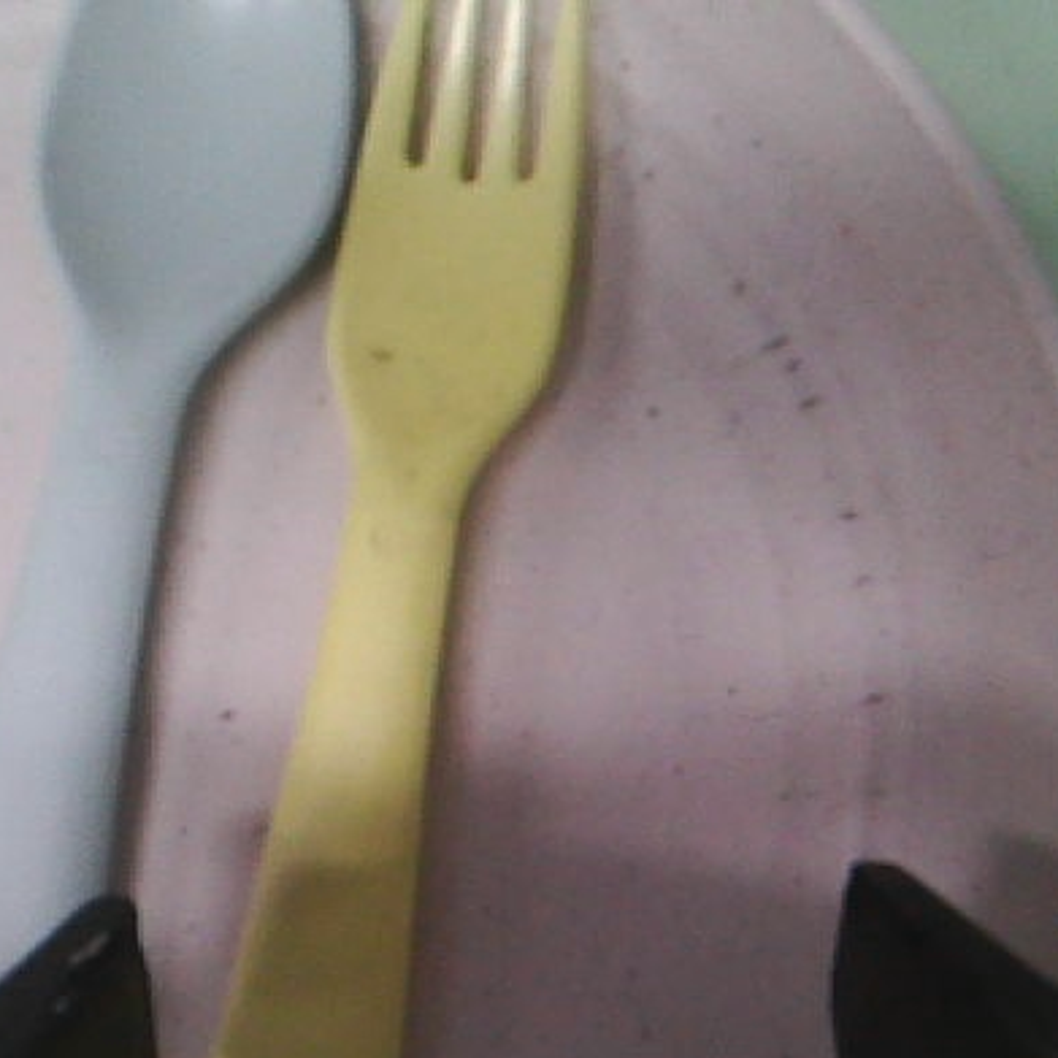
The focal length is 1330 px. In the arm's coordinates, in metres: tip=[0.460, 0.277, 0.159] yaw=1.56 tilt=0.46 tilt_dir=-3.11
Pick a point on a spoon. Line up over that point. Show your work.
Spoon: pixel (198, 120)
Going straight down, the gripper lands at: (520, 933)
Gap right in the picture ≈ -0.033 m
Gap up in the picture ≈ 0.089 m
Picture right, in the arm's axes = (cos(yaw), sin(yaw)) = (cos(1.56), sin(1.56)) = (0.011, 1.000)
Picture up, in the arm's axes = (-sin(yaw), cos(yaw)) = (-1.000, 0.011)
Move = gap right × picture right + gap up × picture up = -0.033 × (0.011, 1.000) + 0.089 × (-1.000, 0.011) = (-0.089, -0.032) m
Target = tip + move = (0.460, 0.277) + (-0.089, -0.032) = (0.371, 0.245) m
Length of the move = √((-0.089)² + (-0.032)²) = 0.095 m
Lined up to begin with (within 0.02 m)? 0.095 ≥ 0.02, so no
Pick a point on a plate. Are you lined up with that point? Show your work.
Plate: pixel (794, 623)
Going straight down, the gripper lands at: (520, 933)
Gap right in the picture ≈ 0.032 m
Gap up in the picture ≈ 0.033 m
Picture right, in the arm's axes = (cos(yaw), sin(yaw)) = (cos(1.56), sin(1.56)) = (0.011, 1.000)
Picture up, in the arm's axes = (-sin(yaw), cos(yaw)) = (-1.000, 0.011)
Move = gap right × picture right + gap up × picture up = 0.032 × (0.011, 1.000) + 0.033 × (-1.000, 0.011) = (-0.033, 0.032) m
Target = tip + move = (0.460, 0.277) + (-0.033, 0.032) = (0.427, 0.309) m
Length of the move = √((-0.033)² + 0.032²) = 0.046 m
Lined up (within 0.02 m)? 0.046 ≥ 0.02, so no
